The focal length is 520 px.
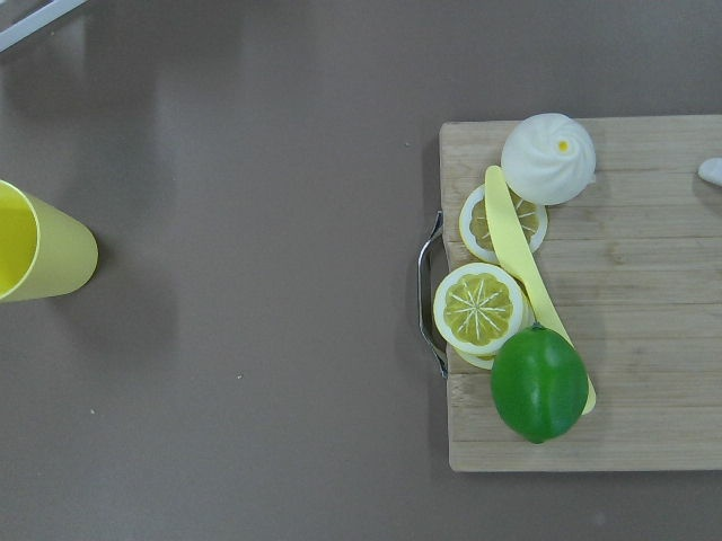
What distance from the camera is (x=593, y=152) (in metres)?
0.340

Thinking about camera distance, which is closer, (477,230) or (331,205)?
(477,230)

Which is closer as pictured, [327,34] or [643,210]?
[643,210]

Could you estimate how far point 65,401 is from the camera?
38.1 centimetres

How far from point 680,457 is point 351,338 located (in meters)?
0.231

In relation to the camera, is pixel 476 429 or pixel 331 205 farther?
pixel 331 205

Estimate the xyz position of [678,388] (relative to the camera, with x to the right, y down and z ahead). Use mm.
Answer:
(210, 76, 346)

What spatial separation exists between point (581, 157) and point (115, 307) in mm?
338

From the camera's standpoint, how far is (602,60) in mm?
385

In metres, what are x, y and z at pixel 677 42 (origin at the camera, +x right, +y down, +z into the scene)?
(0.232, -0.170, 0.383)

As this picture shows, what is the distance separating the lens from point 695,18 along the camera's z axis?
384 mm

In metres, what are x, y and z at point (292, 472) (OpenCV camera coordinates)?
(-0.048, 0.139, 0.367)

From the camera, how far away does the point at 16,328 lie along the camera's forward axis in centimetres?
38.9

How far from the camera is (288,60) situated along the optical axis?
1.310 feet

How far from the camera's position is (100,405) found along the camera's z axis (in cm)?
37.9

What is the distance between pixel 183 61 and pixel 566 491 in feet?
1.376

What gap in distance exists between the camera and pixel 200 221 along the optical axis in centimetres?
39.0

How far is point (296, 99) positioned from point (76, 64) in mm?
177

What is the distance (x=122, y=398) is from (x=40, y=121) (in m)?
0.224

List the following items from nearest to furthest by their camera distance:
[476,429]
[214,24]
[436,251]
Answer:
[476,429], [436,251], [214,24]

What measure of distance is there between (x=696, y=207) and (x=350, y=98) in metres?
0.255

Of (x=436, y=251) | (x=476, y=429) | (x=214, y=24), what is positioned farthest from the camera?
(x=214, y=24)

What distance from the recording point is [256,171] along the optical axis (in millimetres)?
391
